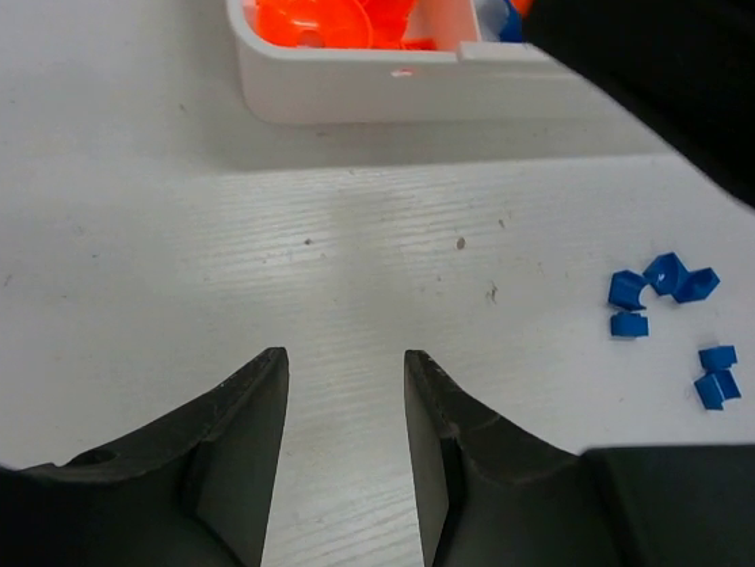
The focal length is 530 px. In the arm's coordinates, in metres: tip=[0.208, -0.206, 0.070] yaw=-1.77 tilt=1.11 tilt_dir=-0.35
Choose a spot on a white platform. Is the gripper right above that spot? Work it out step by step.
White platform: pixel (124, 220)
Where the gripper would land: (310, 375)
Offset right in the image ≈ -0.073 m
Offset up in the image ≈ 0.058 m
Image right, in the arm's axes = (cos(yaw), sin(yaw)) = (cos(-1.77), sin(-1.77)) = (-0.198, -0.980)
Image up, in the arm's axes = (-sin(yaw), cos(yaw)) = (0.980, -0.198)
Move = offset right × image right + offset up × image up = -0.073 × (-0.198, -0.980) + 0.058 × (0.980, -0.198) = (0.071, 0.060) m
Goal = tip + move = (0.208, -0.206) + (0.071, 0.060) = (0.279, -0.146) m
Length of the move = √(0.071² + 0.060²) = 0.093 m
Lined up (within 0.02 m)? 0.093 ≥ 0.02, so no
